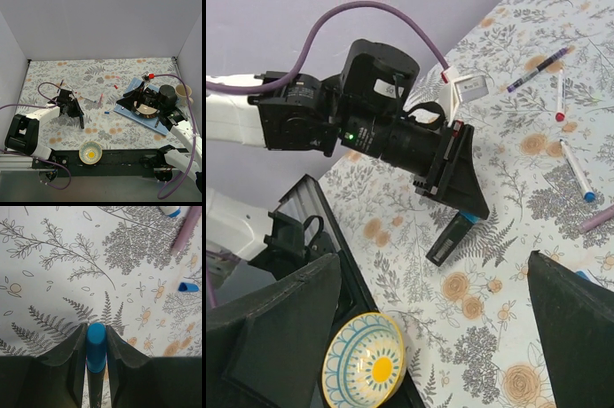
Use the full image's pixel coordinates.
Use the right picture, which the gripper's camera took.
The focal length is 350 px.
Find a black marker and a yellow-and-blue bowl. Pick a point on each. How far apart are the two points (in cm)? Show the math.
Black marker: at (455, 238), depth ≈ 46.2 cm
Yellow-and-blue bowl: at (364, 364), depth ≈ 46.9 cm
Gap across the image ≈ 21.1 cm
Depth gap = 46.9 - 46.2 = 0.7 cm
Distance = sqrt(gap across the image^2 + depth gap^2) = sqrt(21.1^2 + 0.7^2) = 21.1 cm
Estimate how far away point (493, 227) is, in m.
0.481
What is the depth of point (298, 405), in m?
0.104
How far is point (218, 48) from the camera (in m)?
0.614
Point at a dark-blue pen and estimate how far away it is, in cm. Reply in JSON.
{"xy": [537, 71], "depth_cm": 58.6}
